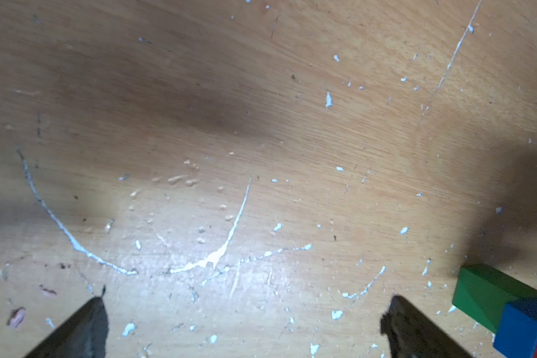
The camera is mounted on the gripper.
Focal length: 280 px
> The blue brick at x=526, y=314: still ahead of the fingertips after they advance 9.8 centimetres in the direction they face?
No
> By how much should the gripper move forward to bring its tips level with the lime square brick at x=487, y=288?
8.1 centimetres
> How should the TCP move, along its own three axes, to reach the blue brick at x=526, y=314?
18.2 centimetres right, then 8.0 centimetres down, then 5.4 centimetres forward
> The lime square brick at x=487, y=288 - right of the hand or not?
Yes
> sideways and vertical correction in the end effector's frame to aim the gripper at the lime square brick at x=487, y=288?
18.3 centimetres right, then 9.2 centimetres down
